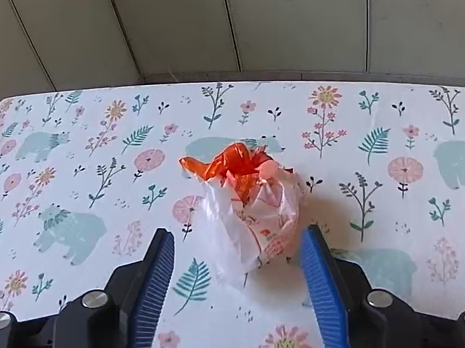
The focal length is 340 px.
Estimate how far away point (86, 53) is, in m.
0.906
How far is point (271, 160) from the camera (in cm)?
17.0
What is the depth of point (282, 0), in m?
0.869
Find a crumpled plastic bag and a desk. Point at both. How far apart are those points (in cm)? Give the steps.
Crumpled plastic bag: pixel (255, 212), depth: about 15.3 cm
Desk: pixel (428, 280), depth: about 14.1 cm
Offset in the image plane: about 9.6 cm
Depth offset = 15.3 - 14.1 = 1.2 cm
Total distance = sqrt(offset in the image plane^2 + depth offset^2) = sqrt(9.6^2 + 1.2^2) = 9.7 cm
